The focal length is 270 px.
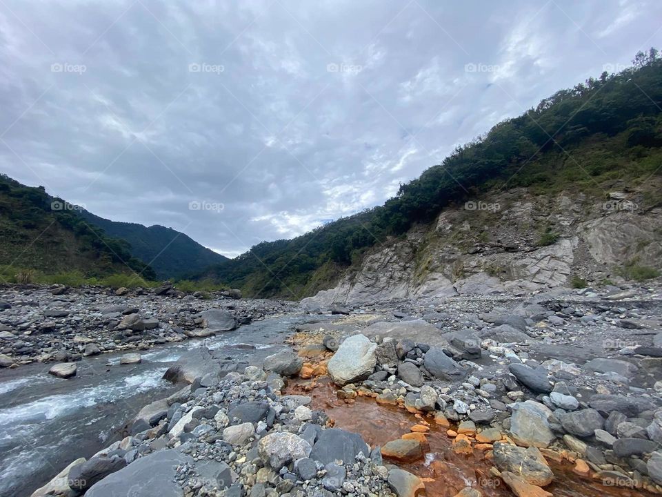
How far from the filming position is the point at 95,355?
9.36 meters

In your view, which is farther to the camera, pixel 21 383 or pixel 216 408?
pixel 21 383

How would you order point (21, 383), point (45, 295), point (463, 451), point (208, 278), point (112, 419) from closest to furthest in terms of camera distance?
point (463, 451) < point (112, 419) < point (21, 383) < point (45, 295) < point (208, 278)

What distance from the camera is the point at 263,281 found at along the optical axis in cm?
6775

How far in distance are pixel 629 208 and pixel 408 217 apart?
2106 centimetres

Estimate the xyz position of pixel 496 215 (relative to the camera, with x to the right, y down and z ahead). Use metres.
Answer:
(15.85, -3.13, 26.16)

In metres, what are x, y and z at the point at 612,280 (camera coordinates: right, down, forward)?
(16.25, 1.85, 15.79)

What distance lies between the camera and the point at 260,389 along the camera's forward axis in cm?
518

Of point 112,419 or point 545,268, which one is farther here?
point 545,268

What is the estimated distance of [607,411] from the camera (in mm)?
3906

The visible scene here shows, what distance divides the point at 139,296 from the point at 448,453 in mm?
28260

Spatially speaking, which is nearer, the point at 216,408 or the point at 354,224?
the point at 216,408

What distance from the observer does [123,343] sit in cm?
1081

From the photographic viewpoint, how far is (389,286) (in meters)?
33.7

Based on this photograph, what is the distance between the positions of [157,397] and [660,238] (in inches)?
982

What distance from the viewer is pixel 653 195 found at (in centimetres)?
1727

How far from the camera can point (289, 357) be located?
23.6 feet

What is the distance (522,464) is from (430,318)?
382 inches

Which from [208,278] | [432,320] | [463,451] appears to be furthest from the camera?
[208,278]

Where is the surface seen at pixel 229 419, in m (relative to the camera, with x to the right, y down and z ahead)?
(-1.51, 2.53, 4.05)

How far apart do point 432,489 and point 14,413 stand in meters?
7.82

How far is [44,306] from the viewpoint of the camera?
13969 mm

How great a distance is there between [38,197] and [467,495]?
6027 centimetres
